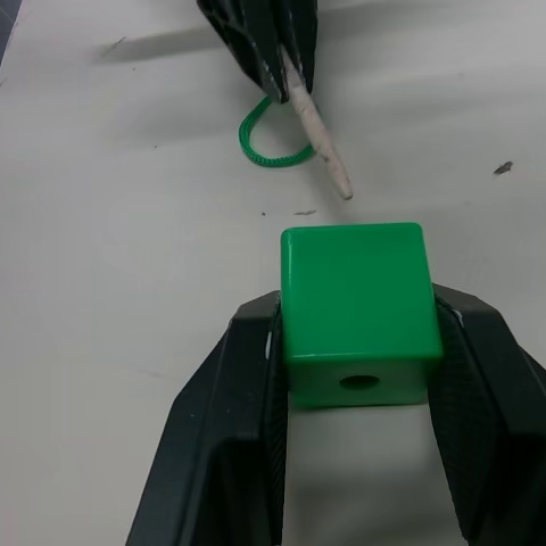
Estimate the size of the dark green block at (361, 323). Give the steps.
Actual size ~ 3.6 cm
Opposite edges: (357, 224), (366, 404)
Apparent size = sqrt((366 - 357)**2 + (404 - 224)**2) = 180 px
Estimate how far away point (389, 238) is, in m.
0.086
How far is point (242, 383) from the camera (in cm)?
6.4
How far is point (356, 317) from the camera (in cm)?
7.7
